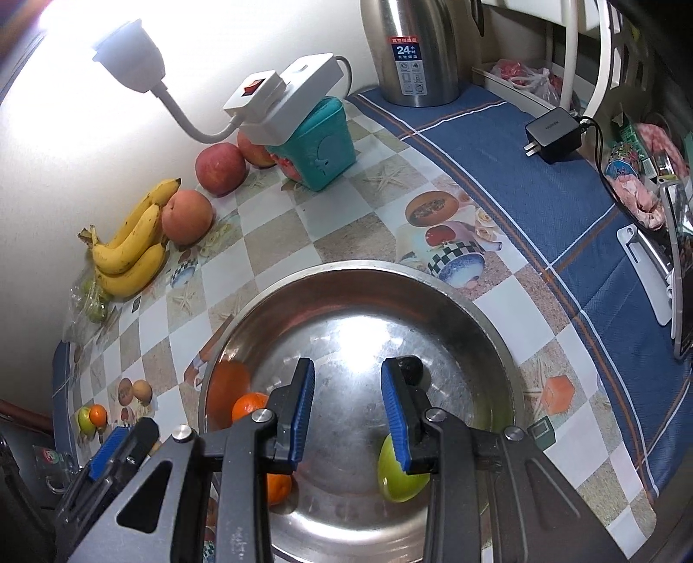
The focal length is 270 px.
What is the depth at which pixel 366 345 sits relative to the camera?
0.199 m

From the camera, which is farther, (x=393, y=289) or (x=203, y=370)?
(x=203, y=370)

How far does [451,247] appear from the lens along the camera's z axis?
8.17 inches

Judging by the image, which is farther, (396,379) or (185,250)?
(185,250)

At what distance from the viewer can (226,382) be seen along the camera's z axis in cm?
19.7

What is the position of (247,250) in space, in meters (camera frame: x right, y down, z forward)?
(-0.106, -0.051, 0.271)

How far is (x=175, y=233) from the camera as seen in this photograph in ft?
0.908

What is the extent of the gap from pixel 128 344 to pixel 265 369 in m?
0.253

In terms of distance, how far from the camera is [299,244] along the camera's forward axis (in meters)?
0.253

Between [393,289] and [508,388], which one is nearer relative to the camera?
[508,388]

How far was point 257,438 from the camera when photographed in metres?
0.066

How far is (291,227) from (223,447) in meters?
0.233

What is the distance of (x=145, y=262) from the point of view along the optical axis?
0.294 m

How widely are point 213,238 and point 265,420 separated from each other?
0.290 metres

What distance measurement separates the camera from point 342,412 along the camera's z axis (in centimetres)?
18.5

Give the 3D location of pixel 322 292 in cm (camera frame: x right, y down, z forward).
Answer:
(-1.7, -0.4, 20.4)

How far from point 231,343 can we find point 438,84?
411mm

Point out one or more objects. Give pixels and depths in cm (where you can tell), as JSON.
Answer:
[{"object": "black charger", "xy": [552, 134]}, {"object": "steel bowl", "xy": [360, 265], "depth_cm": 18.8}, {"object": "teal box", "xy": [321, 147], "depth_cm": 23.3}, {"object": "small dark fruit", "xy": [412, 368], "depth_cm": 16.3}, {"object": "steel kettle", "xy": [412, 52]}, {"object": "green fruit", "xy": [401, 481], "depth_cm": 12.6}]
